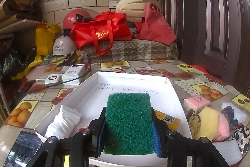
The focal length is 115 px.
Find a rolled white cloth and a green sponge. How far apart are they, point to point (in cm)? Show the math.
Rolled white cloth: pixel (64, 124), depth: about 17.4 cm
Green sponge: pixel (129, 124), depth: about 9.1 cm
Gap across the image: about 12.1 cm
Depth gap = 17.4 - 9.1 = 8.3 cm
Distance = sqrt(gap across the image^2 + depth gap^2) = sqrt(12.1^2 + 8.3^2) = 14.7 cm
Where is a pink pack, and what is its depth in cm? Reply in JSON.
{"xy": [196, 102], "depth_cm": 25.4}
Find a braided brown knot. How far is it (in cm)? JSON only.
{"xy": [194, 122], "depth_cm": 16.6}
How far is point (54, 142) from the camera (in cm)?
6.0
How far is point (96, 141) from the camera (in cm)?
6.9
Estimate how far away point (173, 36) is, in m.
0.753
